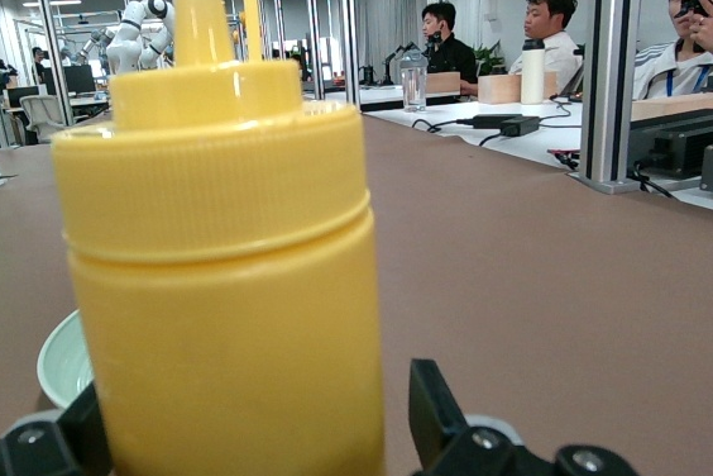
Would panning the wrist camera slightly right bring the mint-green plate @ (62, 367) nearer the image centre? no
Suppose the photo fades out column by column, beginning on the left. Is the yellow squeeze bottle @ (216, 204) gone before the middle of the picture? yes
